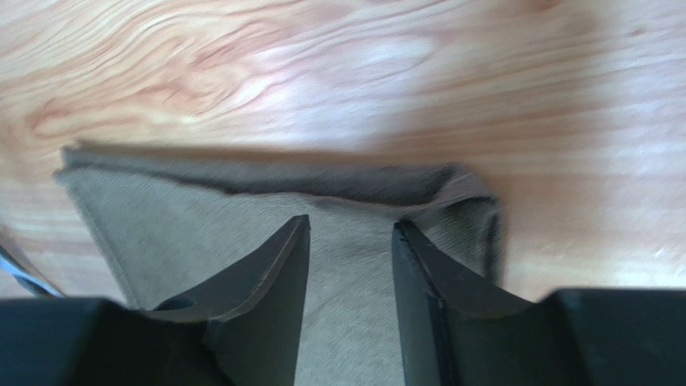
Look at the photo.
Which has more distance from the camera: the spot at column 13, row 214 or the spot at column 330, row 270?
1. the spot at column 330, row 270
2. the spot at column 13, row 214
2.
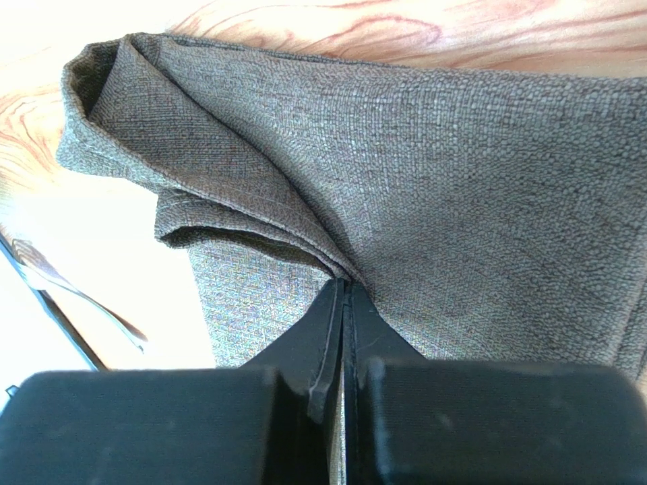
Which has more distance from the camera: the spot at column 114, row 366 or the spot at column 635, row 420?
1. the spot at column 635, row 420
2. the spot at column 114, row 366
2.
